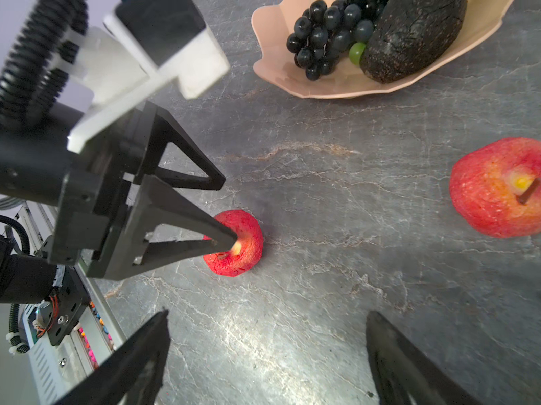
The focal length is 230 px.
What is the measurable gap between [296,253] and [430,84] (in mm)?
205

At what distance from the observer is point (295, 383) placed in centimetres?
18.8

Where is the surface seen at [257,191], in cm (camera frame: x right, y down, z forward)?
(-1.6, -1.3, 26.8)

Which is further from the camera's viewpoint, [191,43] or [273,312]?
[273,312]

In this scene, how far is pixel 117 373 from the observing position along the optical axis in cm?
6.5

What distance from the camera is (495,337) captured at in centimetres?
15.1

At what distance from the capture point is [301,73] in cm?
26.9

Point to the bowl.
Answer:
(325, 93)

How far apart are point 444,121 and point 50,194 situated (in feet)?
0.984

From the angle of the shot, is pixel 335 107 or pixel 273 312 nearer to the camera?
pixel 273 312

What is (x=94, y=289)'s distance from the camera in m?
0.331

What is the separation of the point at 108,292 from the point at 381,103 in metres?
0.413

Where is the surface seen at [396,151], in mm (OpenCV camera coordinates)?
(119, -46, 217)

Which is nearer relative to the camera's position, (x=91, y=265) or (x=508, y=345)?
(x=91, y=265)

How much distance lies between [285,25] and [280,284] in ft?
0.976

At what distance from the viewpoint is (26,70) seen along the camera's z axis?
8.2 cm

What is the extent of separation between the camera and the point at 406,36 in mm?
170

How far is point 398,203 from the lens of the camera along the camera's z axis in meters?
0.201
